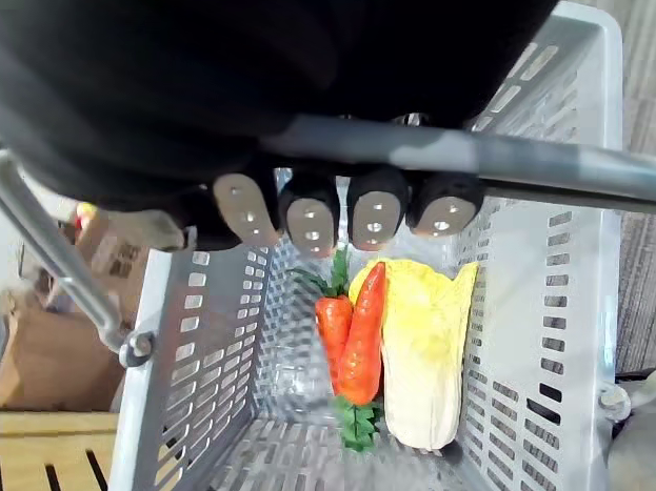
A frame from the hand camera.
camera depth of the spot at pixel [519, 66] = 22.2 cm
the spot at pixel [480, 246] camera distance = 27.1 cm
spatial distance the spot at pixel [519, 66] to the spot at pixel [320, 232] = 22.3 cm
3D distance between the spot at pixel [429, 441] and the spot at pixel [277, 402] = 14.9 cm
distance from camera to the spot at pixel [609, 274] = 16.3 cm
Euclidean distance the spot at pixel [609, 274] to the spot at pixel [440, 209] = 14.5 cm
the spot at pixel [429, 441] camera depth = 28.2 cm
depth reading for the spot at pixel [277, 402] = 32.1 cm
